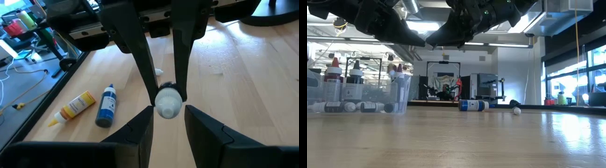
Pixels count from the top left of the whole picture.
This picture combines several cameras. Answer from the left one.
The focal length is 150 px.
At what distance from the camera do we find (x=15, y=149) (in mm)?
36

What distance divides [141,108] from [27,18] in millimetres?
2436

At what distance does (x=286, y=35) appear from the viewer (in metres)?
0.354

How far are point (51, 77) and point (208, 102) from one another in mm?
3081

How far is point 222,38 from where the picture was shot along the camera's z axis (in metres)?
0.425

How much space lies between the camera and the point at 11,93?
2.739m

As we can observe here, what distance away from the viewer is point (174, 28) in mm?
113

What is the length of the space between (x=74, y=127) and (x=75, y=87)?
168 millimetres

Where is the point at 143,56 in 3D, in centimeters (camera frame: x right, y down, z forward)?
(-0.6, -2.2, 11.6)

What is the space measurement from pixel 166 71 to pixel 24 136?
395mm

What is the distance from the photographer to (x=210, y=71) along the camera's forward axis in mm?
345

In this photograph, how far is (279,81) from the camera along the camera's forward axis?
27.1 centimetres

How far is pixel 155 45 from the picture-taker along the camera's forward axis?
51.8 centimetres

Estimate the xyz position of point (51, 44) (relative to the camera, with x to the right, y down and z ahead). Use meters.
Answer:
(-1.801, -0.745, 2.723)

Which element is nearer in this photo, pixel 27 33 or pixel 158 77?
pixel 158 77

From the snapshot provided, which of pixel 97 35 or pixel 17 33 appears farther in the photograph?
pixel 17 33

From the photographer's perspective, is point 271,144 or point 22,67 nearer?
point 271,144

